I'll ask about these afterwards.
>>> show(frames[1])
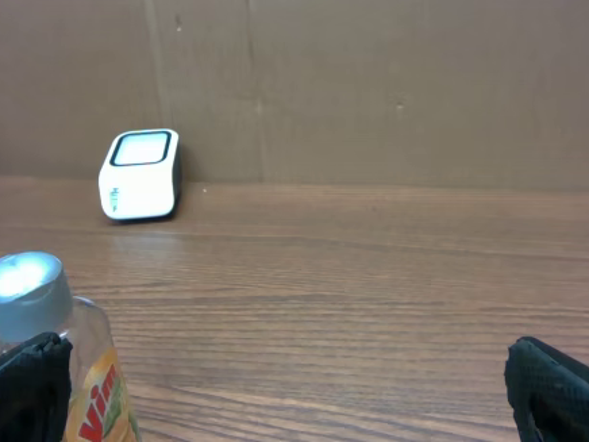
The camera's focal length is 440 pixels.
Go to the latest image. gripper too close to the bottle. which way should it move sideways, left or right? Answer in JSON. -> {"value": "right"}
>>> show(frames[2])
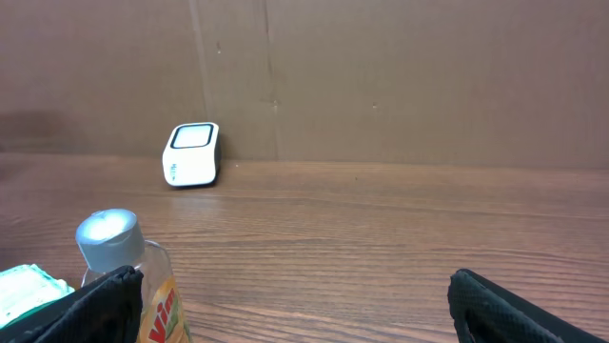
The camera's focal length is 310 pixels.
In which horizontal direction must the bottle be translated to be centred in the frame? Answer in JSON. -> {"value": "right"}
